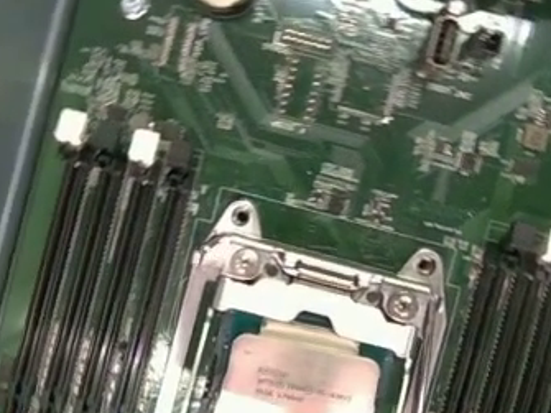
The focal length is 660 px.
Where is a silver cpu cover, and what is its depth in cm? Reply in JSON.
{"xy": [295, 371], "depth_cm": 18.4}
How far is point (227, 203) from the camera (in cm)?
19.2
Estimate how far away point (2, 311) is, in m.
0.192
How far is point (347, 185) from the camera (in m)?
0.191
